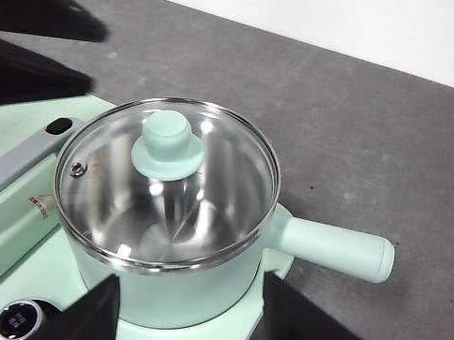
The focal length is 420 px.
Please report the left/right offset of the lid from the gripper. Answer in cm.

1.6 centimetres left, more or less.

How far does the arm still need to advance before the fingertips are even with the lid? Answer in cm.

Approx. 16.5 centimetres.

